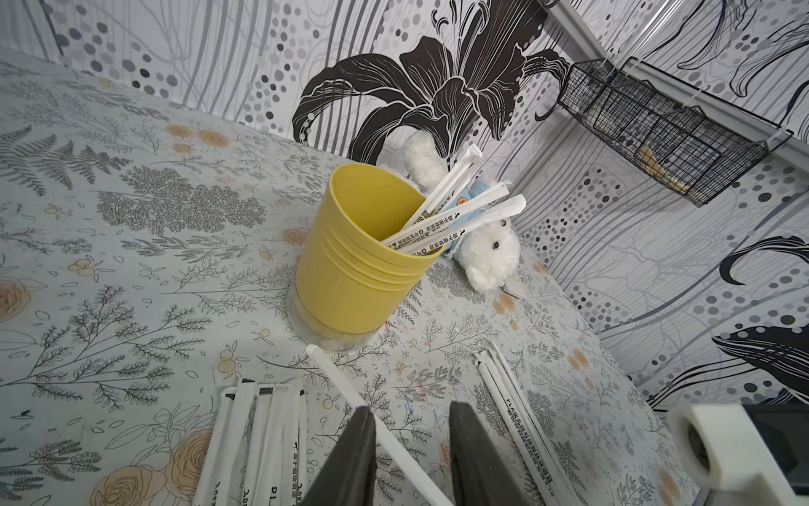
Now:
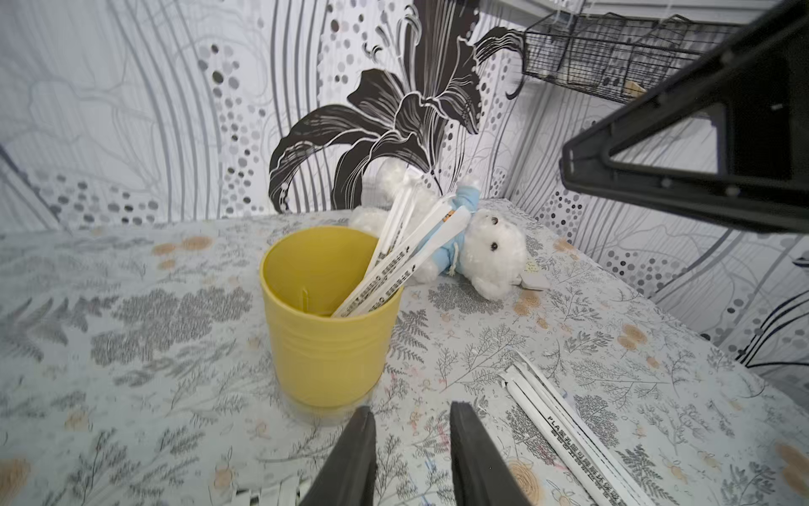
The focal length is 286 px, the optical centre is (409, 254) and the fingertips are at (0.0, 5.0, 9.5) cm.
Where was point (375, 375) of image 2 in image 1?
[383, 319]
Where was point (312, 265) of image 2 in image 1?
[354, 200]
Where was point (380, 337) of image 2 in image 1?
[410, 284]
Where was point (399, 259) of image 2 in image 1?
[446, 221]
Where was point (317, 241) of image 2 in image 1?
[368, 180]
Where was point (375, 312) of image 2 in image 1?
[424, 258]
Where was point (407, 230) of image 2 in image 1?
[456, 198]
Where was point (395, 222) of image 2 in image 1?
[446, 188]
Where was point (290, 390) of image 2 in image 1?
[308, 303]
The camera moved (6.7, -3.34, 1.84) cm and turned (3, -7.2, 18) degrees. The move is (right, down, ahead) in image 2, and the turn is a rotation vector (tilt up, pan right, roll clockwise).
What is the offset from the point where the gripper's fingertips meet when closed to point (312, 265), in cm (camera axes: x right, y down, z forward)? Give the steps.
In image 1: (354, 200)
Lens distortion: small
With the camera's turn undone = (354, 200) rotated by (-3, 7.2, -18) degrees = (379, 230)
Shift in x = 379 - 312 = 67 px
Pixels from centre = 379 - 409 = -30 px
Depth = (focal length * move right - pixels from centre * move ahead) / shift = (286 * 6.7 - (-30) * 1.84) / 67 = (1916.2 - (-55.2)) / 67 = 1971.4 / 67 = 29.4 cm
Right of the camera = (x - centre x) * depth / focal length = (312 - 409) * 29.4 / 286 = -10.0 cm
Down from the camera = (y - centre y) * depth / focal length = (265 - 254) * 29.4 / 286 = 1.1 cm
From the fingertips = (right, down, depth) - fingertips = (-10.0, 1.1, 29.4) - (0.0, 5.0, 9.5) = (-10.0, -3.9, 19.9) cm
Is that point where the fingertips would close? no
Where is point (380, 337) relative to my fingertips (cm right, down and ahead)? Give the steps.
In image 1: (410, 284)
Lens distortion: small
With the camera's turn undone = (410, 284) rotated by (-3, 7.2, -18) degrees = (457, 292)
Shift in x = 457 - 380 = 77 px
Pixels from centre = 457 - 409 = 48 px
Depth = (focal length * move right - pixels from centre * move ahead) / shift = (286 * 6.7 - 48 * 1.84) / 77 = (1916.2 - 88.32) / 77 = 1827.88 / 77 = 23.7 cm
Right of the camera: about -2.4 cm
Down from the camera: about 6.5 cm
From the fingertips = (right, down, depth) - fingertips = (-2.4, 6.5, 23.7) - (0.0, 5.0, 9.5) = (-2.4, 1.5, 14.2) cm
Is that point where the fingertips would close? no
